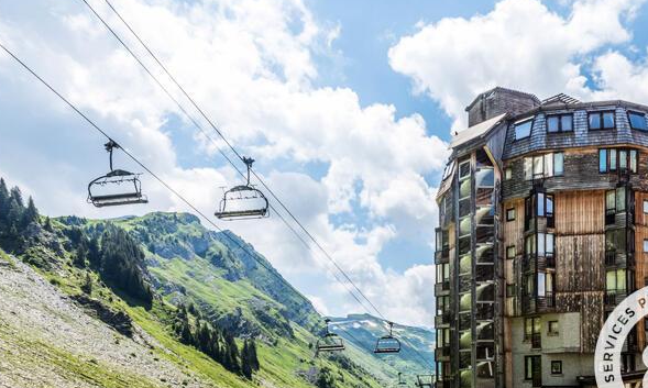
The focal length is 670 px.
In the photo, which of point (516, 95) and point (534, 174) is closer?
point (534, 174)

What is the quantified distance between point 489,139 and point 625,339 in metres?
23.1

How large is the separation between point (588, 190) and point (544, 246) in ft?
22.6

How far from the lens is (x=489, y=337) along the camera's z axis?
67823 mm

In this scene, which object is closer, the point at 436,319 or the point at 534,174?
the point at 534,174

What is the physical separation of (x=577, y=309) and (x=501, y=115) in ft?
71.3

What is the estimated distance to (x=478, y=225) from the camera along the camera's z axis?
69962 millimetres

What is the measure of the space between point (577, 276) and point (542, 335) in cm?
661

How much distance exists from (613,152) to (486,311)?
1990 centimetres

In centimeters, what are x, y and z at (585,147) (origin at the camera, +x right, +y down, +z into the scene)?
(2522, -444, 6453)

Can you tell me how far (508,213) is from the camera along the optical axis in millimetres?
69540

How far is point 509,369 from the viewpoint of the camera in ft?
218

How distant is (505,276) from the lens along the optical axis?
225ft

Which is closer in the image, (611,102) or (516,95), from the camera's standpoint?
(611,102)

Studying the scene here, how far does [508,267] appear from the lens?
68.6 metres

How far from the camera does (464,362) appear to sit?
70651 millimetres

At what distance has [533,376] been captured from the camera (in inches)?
2549

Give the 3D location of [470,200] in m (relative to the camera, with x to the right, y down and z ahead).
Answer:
(15.58, 0.70, 71.49)

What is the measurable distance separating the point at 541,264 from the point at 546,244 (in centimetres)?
207

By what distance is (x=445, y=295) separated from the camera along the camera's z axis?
79.5 metres

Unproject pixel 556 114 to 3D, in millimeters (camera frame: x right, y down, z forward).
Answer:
(23198, -7907, 67026)
